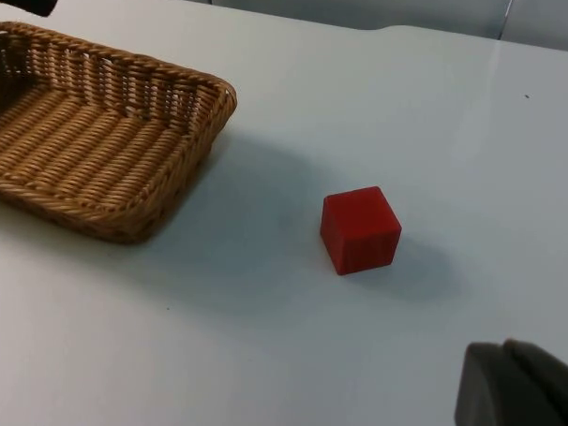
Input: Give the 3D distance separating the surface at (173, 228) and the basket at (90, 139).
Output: Approximately 14.1 centimetres.
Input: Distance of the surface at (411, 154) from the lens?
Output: Approximately 58.9 centimetres.
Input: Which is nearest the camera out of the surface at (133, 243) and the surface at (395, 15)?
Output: The surface at (133, 243).
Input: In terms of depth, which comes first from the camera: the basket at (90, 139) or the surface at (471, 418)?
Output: The surface at (471, 418).
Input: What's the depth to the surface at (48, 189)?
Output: Approximately 51.7 centimetres.
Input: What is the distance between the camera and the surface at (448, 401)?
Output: Approximately 40.9 centimetres.
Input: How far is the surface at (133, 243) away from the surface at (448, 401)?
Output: Approximately 28.7 centimetres.
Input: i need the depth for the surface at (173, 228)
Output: Approximately 51.4 centimetres.
